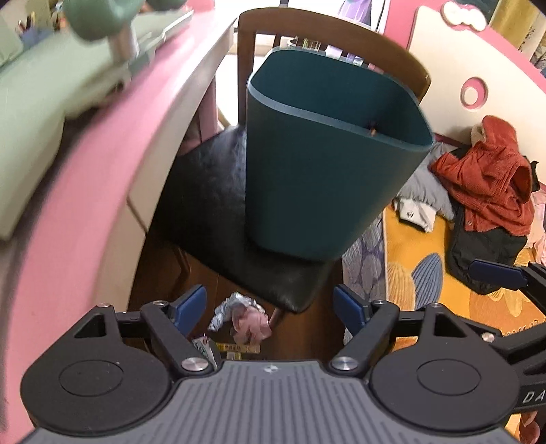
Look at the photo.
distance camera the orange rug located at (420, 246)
roughly 54.8 cm

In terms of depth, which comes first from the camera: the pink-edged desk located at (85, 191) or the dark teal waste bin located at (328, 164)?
the pink-edged desk

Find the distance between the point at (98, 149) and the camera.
roughly 17.1 cm

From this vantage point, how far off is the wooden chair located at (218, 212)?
roughly 49.3 cm

